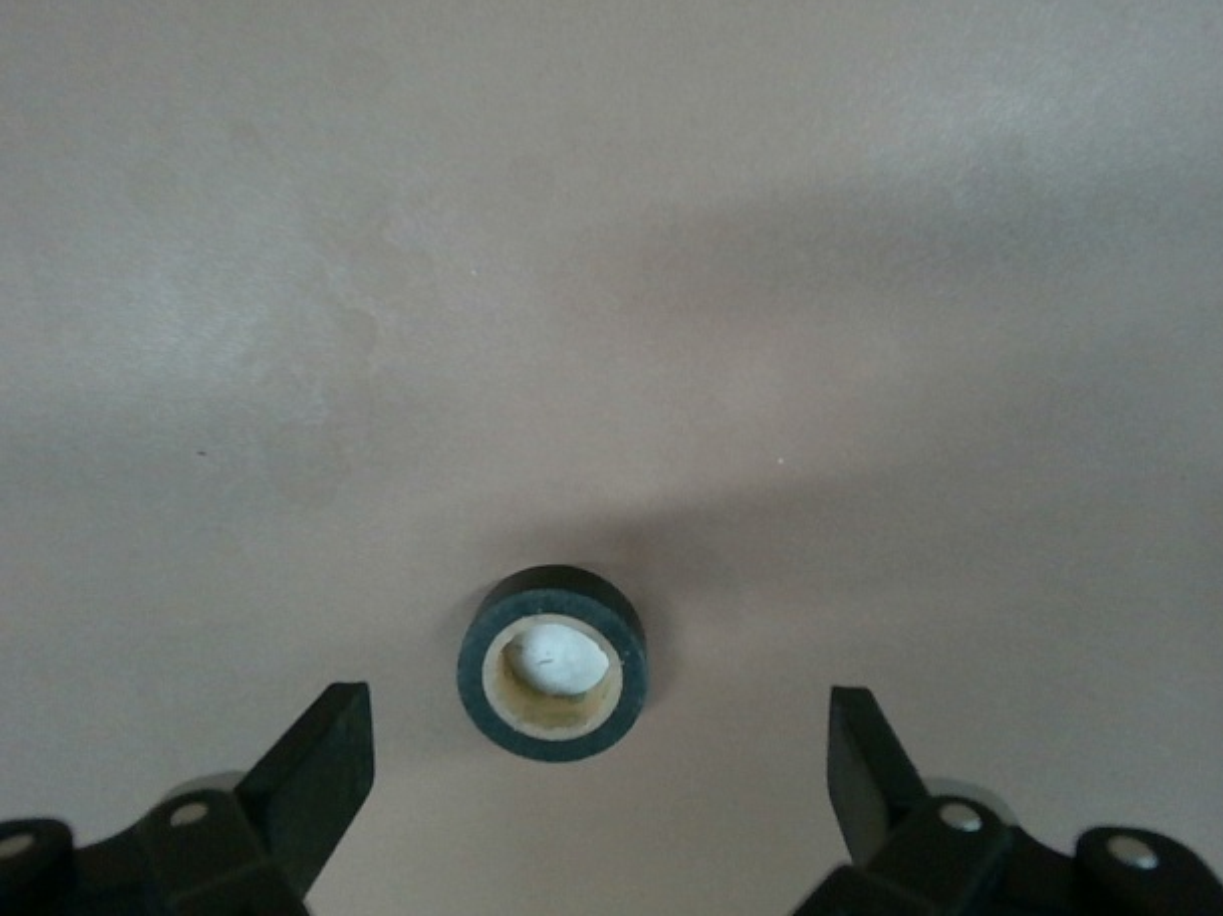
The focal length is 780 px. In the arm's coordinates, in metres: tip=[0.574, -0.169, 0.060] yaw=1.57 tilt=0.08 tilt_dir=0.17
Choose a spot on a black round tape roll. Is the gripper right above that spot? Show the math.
Black round tape roll: at (551, 675)
Where the gripper would land: (608, 640)
Gap right in the picture ≈ -0.018 m
Gap up in the picture ≈ -0.019 m
Picture right, in the arm's axes = (cos(yaw), sin(yaw)) = (cos(1.57), sin(1.57)) = (0.001, 1.000)
Picture up, in the arm's axes = (-sin(yaw), cos(yaw)) = (-1.000, 0.001)
Move = gap right · picture right + gap up · picture up = -0.018 · (0.001, 1.000) + (-0.019) · (-1.000, 0.001) = (0.019, -0.018) m
Target = tip + move = (0.574, -0.169) + (0.019, -0.018) = (0.593, -0.187) m
Length of the move = √(0.019² + (-0.018)²) = 0.026 m
Lined up (within 0.02 m)? 0.026 ≥ 0.02, so no
